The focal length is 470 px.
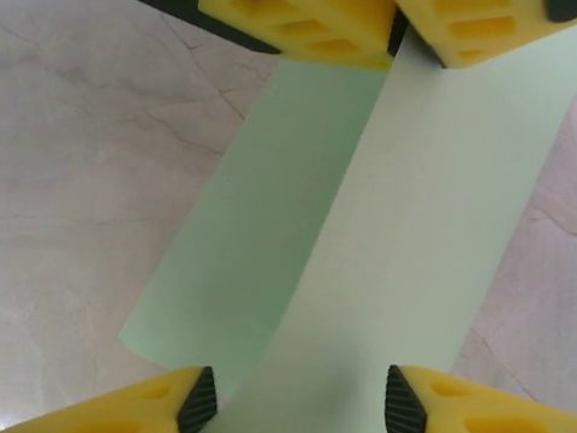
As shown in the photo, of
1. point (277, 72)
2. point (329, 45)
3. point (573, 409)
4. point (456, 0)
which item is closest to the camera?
point (456, 0)

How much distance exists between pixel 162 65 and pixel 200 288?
0.062 m

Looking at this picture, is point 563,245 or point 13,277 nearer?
point 13,277

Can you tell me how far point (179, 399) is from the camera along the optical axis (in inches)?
2.96

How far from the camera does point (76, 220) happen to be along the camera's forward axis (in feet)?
0.399

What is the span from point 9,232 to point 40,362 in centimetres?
3.3

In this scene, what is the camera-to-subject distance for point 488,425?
69mm

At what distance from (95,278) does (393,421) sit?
0.265ft

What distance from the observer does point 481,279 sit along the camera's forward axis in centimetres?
15.2

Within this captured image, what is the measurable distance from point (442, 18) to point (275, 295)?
0.286 feet

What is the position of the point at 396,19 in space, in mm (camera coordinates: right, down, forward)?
(21, -38, 91)

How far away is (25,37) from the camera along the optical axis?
120mm

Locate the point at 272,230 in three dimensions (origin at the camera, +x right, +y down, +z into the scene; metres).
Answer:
(-0.005, 0.004, 0.136)

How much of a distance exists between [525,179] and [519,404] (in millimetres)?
108

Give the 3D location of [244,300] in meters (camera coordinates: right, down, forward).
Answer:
(-0.012, 0.023, 0.133)

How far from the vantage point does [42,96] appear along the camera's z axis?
12.0cm

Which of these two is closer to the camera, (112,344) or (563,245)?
(112,344)

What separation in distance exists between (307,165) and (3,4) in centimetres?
8.9

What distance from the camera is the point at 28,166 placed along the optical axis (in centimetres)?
11.9

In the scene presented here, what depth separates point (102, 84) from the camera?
125 mm

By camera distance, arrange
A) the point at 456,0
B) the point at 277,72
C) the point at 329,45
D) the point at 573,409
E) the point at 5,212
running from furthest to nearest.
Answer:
the point at 573,409 → the point at 277,72 → the point at 5,212 → the point at 329,45 → the point at 456,0

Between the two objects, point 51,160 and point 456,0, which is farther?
point 51,160

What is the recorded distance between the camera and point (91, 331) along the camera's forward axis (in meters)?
0.122
